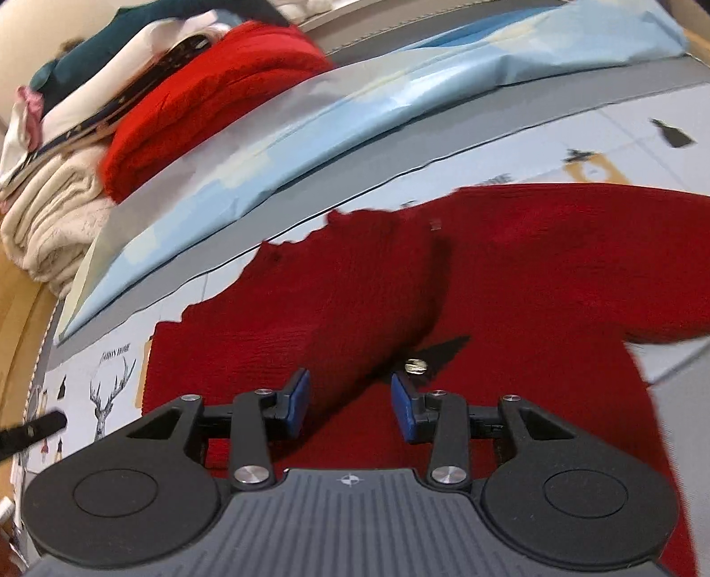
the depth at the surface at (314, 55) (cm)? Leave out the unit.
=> 54
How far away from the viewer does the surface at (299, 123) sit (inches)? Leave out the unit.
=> 23
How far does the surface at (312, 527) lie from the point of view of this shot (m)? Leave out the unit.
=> 0.04
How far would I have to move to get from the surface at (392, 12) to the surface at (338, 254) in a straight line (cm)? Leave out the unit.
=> 98
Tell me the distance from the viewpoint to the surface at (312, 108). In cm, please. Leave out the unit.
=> 58
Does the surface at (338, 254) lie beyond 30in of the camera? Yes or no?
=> no
